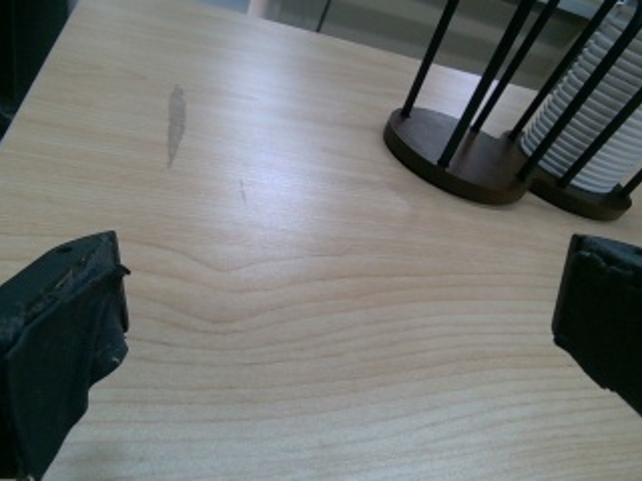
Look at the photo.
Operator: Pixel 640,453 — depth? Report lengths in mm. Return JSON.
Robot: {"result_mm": 173}
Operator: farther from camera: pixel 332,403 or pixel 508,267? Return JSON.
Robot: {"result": "pixel 508,267"}
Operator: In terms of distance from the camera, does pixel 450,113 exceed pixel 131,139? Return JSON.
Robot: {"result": true}
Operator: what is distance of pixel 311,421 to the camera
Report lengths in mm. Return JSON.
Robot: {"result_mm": 136}
